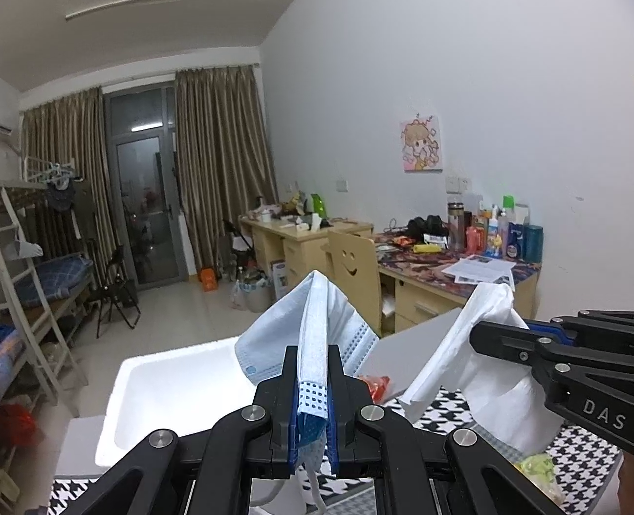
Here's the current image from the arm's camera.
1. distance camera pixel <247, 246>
Approximately 3.14 m
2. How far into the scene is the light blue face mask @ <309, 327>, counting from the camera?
Approximately 0.12 m
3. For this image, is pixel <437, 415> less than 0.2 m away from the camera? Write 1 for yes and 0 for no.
0
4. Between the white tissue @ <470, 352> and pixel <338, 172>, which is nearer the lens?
The white tissue @ <470, 352>
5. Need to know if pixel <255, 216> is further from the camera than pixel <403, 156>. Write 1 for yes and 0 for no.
1
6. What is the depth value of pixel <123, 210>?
Approximately 3.20 m
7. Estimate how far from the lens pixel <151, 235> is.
Approximately 3.42 m
